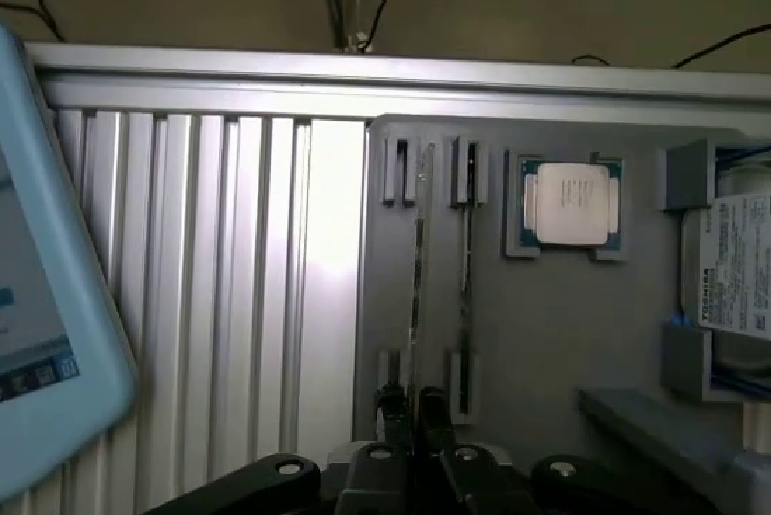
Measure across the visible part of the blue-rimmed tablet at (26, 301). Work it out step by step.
Real size ≈ 20.9 cm
Opposite edges: (26, 59), (26, 489)
Apparent size = 489 - 59 = 430 px
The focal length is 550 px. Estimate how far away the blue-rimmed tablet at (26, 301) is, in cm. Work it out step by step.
Distance = focal length * real size / apparent size = 550 * 20.9 / 430 = 26.7 cm
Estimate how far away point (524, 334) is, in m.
0.292
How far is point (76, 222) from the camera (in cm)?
26.8
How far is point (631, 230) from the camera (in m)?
0.294
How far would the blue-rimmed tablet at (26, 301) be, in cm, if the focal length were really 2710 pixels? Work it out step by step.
Distance = focal length * real size / apparent size = 2710 * 20.9 / 430 = 131.7 cm
